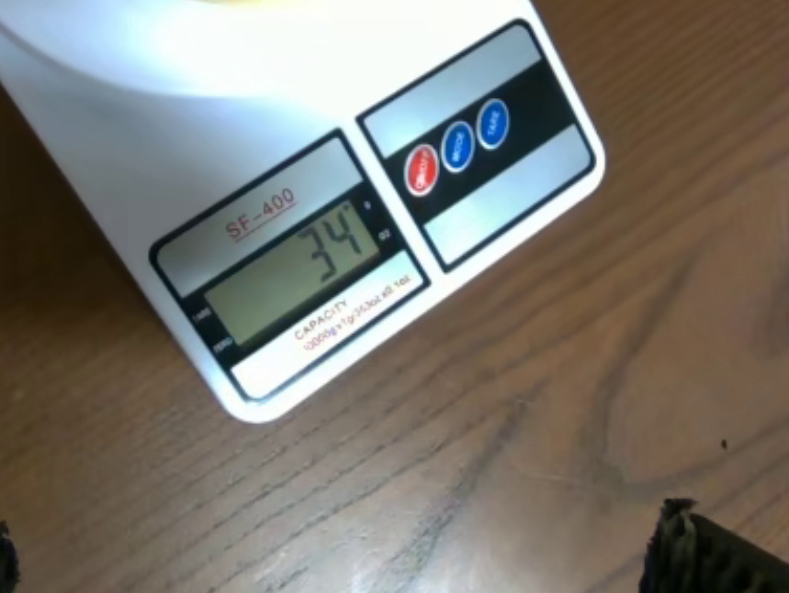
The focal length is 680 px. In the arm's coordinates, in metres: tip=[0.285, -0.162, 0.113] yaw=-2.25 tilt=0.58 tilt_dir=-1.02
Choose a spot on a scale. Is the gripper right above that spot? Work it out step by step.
Scale: at (317, 149)
Spot straight below the gripper: (249, 452)
Offset right in the picture ≈ 0.014 m
Offset up in the picture ≈ 0.089 m
Picture right, in the arm's axes = (cos(yaw), sin(yaw)) = (cos(-2.25), sin(-2.25)) = (-0.628, -0.778)
Picture up, in the arm's axes = (-sin(yaw), cos(yaw)) = (0.778, -0.628)
Move = offset right × picture right + offset up × picture up = 0.014 × (-0.628, -0.778) + 0.089 × (0.778, -0.628) = (0.060, -0.067) m
Goal = tip + move = (0.285, -0.162) + (0.060, -0.067) = (0.345, -0.229) m
Distance to move = √(0.060² + (-0.067)²) = 0.090 m
Lined up (within 0.02 m)? 0.090 ≥ 0.02, so no
